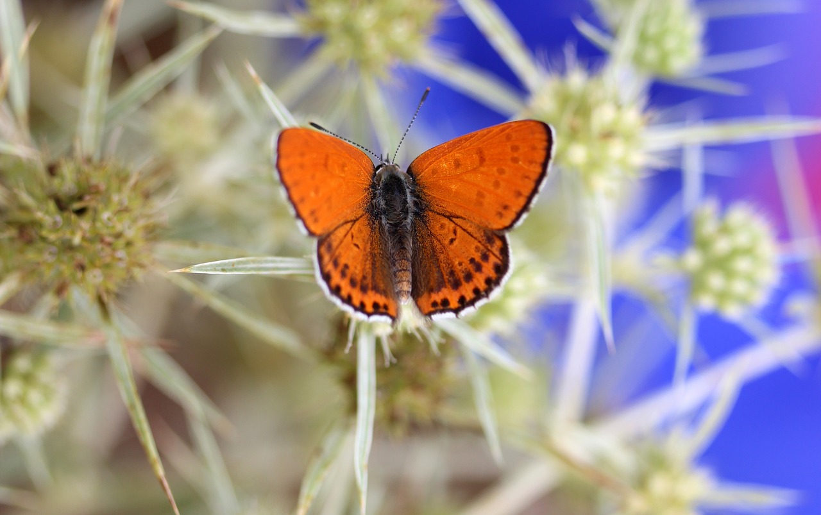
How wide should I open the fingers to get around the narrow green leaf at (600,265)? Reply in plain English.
Somewhere near 0.002 m.

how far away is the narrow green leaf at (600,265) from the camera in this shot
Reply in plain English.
It's about 0.106 m away.

